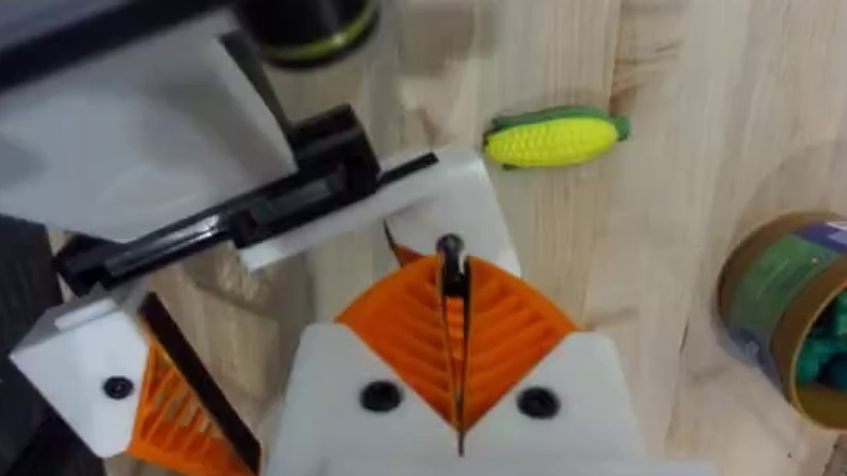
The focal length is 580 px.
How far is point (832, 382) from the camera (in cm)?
43.6
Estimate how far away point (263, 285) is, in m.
0.392
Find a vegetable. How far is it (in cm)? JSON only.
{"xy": [552, 137], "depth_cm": 35.8}
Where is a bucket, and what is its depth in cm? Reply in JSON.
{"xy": [792, 316], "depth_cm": 37.2}
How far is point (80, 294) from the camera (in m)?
0.183
